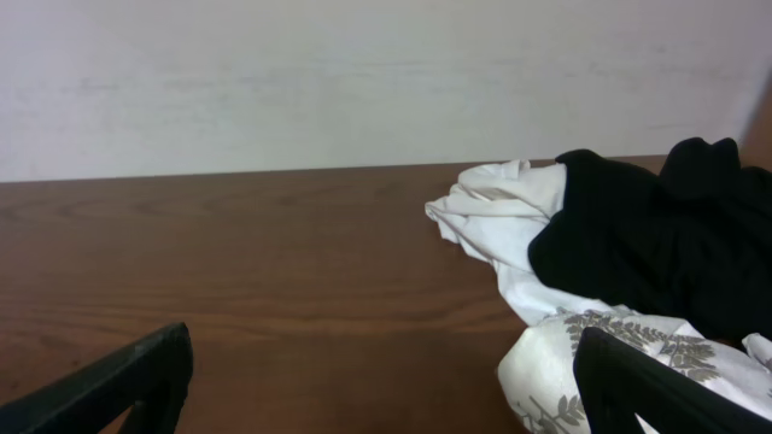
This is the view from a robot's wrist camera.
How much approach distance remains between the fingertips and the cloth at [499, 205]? Roughly 280 mm.
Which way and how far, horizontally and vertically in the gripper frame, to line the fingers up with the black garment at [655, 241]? Go 225 mm to the right and 82 mm down.
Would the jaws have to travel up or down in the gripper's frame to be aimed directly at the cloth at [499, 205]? In the gripper frame, pointing straight at the cloth at [499, 205] requires the gripper to move down.
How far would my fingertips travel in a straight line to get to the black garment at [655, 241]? Around 320 mm to the black garment at [655, 241].
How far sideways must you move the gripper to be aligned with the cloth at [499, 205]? 113 mm to the right.
